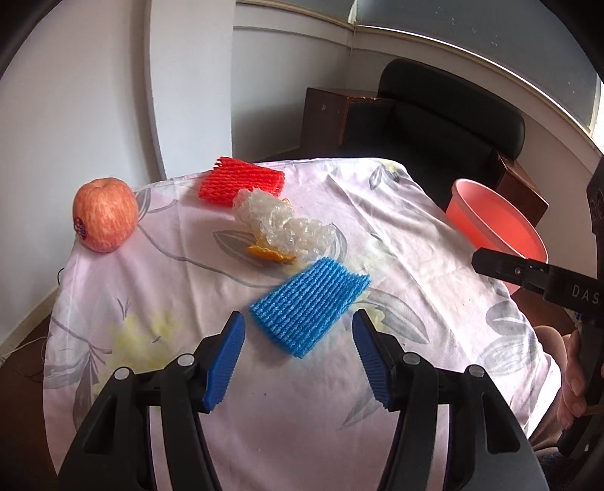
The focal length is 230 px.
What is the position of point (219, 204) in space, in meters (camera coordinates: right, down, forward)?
(-0.095, -0.061, 0.258)

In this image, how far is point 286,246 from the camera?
0.617 feet

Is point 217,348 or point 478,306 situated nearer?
point 217,348

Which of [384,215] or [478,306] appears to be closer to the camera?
[478,306]

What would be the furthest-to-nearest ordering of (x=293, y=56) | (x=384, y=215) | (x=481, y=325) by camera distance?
(x=293, y=56) > (x=384, y=215) > (x=481, y=325)

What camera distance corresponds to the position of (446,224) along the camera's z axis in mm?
277

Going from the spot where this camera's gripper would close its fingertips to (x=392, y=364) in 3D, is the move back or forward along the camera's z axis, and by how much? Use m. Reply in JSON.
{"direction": "back", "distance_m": 0.056}

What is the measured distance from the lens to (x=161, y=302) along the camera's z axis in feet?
0.555

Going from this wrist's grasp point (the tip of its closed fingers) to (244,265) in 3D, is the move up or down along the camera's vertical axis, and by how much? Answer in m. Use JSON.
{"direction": "up", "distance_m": 0.027}

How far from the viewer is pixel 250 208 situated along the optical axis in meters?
0.190

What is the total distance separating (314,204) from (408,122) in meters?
0.992

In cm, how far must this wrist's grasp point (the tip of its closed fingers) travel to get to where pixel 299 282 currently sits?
5.9

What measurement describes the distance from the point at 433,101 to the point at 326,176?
102.0cm

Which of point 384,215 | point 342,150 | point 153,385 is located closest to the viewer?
point 153,385

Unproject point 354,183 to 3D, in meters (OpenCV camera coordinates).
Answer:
(0.078, -0.105, 0.320)

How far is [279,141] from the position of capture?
4.099 feet

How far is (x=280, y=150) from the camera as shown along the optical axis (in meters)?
1.302

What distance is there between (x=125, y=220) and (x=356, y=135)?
0.866 m

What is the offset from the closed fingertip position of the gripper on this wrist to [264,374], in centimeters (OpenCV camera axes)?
(-2.5, 4.7, 1.4)

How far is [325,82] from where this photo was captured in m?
1.161

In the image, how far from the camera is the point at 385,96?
93.0 centimetres

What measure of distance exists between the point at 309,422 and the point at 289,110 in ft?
4.551

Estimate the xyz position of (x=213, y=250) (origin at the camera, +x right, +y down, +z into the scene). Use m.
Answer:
(-0.084, -0.006, 0.215)

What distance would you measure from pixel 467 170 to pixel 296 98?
3.233ft

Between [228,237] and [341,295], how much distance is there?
0.125 m

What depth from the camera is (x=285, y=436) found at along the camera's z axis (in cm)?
11.6

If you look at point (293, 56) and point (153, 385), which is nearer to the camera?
point (153, 385)
